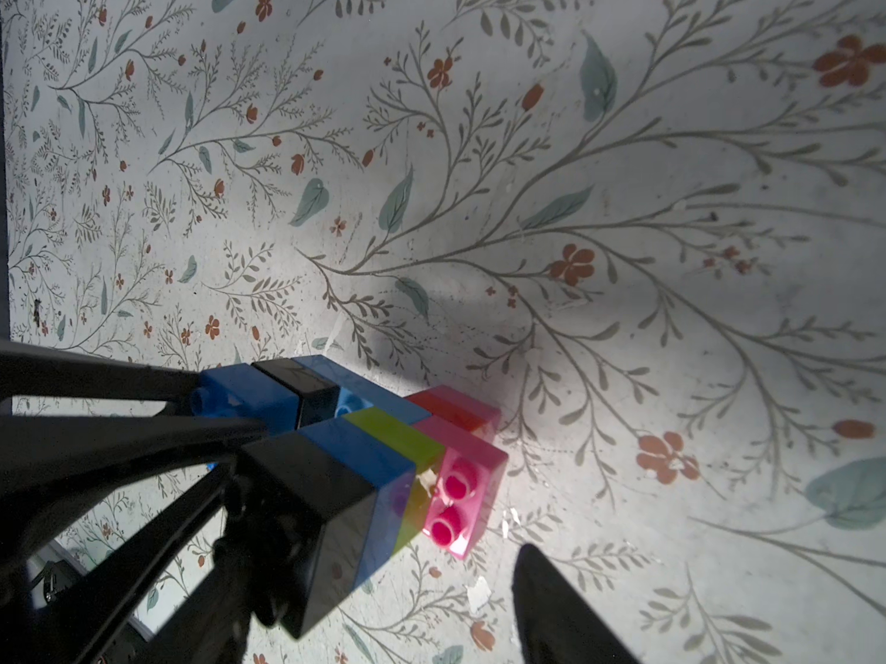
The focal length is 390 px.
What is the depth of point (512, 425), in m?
0.177
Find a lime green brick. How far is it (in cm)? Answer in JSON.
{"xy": [373, 421], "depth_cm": 12.8}
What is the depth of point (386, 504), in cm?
10.0
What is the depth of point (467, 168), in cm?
18.2
